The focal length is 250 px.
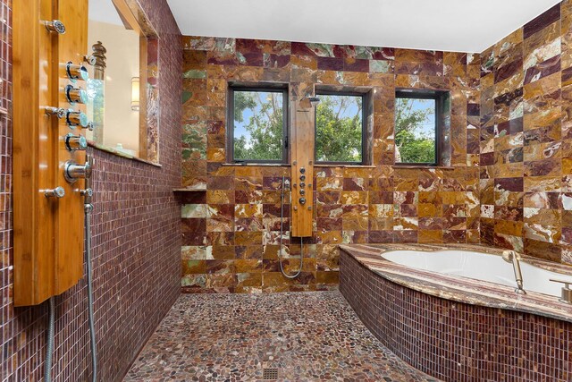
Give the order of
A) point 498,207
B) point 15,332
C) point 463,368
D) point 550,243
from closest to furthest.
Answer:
point 15,332 → point 463,368 → point 550,243 → point 498,207

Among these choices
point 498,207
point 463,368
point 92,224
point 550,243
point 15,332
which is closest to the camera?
point 15,332

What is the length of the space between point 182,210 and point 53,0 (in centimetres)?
186

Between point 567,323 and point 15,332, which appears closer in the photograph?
point 15,332

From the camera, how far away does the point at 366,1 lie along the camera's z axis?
196 cm

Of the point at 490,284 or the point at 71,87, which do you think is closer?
the point at 71,87

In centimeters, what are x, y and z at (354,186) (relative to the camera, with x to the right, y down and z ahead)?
(69, -4, 254)

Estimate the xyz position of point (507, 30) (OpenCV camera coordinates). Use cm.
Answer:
(201, -145, 230)

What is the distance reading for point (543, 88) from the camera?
6.76 feet

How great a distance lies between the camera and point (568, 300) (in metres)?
1.24

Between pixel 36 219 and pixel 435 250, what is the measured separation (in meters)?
2.70

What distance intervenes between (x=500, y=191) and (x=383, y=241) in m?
1.19

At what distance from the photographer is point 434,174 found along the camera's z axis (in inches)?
103

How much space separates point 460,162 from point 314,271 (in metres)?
1.89

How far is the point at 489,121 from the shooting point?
2553 millimetres

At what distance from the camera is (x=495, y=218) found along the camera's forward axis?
2.50 metres

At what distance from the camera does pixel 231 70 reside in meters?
2.43

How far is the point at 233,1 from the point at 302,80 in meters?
0.86

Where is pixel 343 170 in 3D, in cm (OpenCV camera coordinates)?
(57, -20, 252)

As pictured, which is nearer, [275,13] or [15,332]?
[15,332]

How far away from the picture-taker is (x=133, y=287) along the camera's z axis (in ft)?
4.85

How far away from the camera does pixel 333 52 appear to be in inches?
98.7

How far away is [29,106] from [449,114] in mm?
3139
